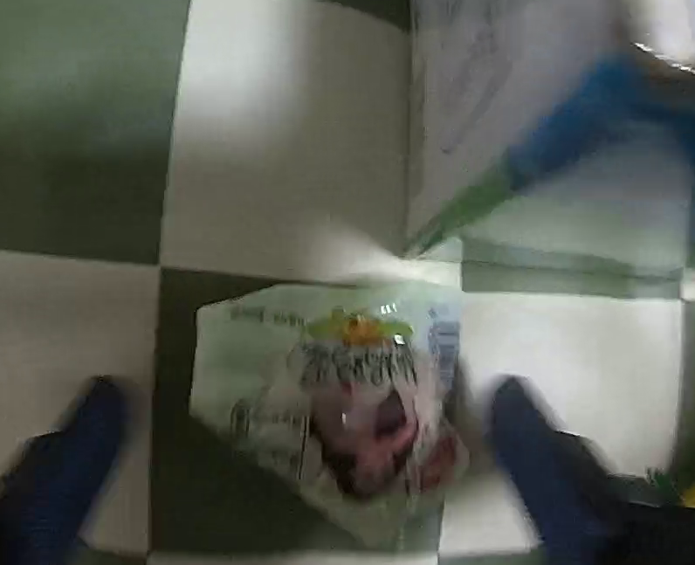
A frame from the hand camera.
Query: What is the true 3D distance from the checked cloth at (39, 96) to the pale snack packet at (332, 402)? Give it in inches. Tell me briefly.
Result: Around 3.8 inches, point to point.
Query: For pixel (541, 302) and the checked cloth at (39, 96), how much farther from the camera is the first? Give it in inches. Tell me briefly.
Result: Roughly 1.0 inches.
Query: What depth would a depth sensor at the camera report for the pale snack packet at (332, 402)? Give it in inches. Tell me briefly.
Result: Maybe 4.3 inches.
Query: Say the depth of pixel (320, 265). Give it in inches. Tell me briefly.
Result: Looks like 4.6 inches.
